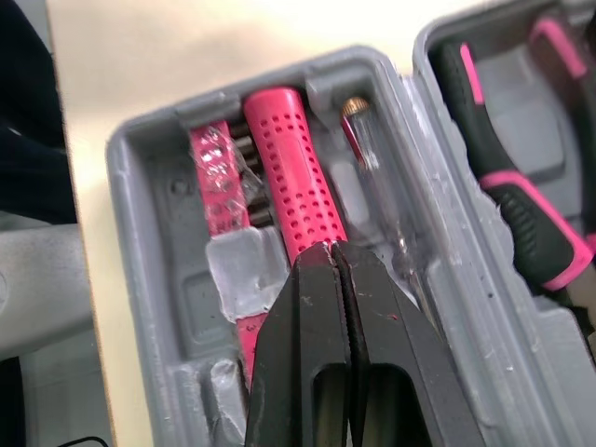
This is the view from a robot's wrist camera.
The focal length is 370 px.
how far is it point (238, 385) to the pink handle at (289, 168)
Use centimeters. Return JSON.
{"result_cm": 8.0}
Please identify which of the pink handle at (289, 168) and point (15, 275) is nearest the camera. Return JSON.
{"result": "pink handle at (289, 168)"}
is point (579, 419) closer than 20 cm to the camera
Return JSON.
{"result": true}
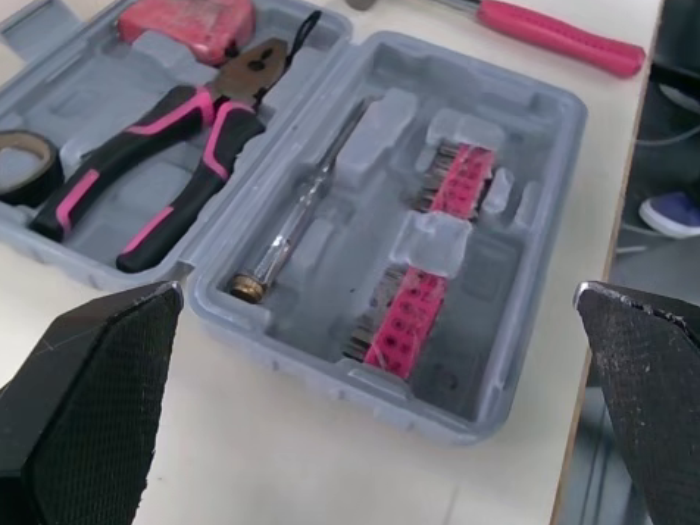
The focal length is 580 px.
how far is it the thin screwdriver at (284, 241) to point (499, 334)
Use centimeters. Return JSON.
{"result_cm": 9.1}
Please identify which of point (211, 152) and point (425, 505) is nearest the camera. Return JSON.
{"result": "point (425, 505)"}
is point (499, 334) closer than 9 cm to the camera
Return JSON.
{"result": false}
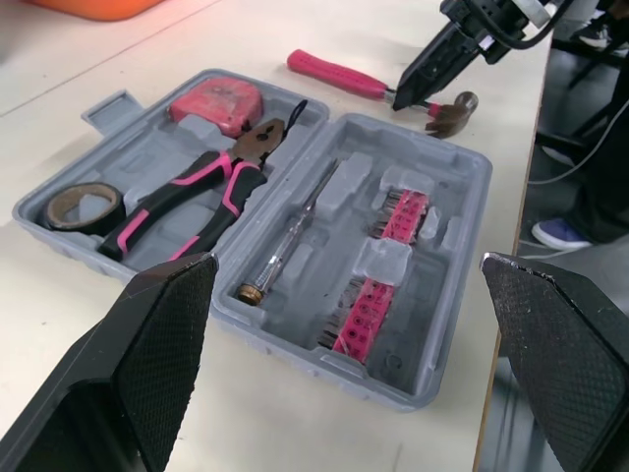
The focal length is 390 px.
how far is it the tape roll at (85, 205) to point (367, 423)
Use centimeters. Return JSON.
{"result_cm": 20.4}
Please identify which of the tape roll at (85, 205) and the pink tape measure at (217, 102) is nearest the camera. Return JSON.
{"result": "tape roll"}
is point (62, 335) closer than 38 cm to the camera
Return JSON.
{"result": true}
